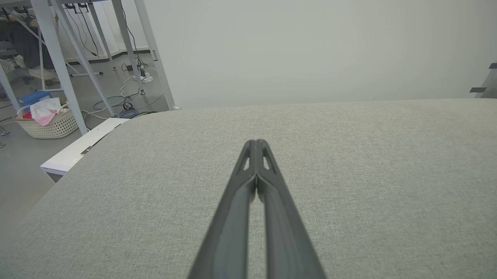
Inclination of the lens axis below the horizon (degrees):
39 degrees
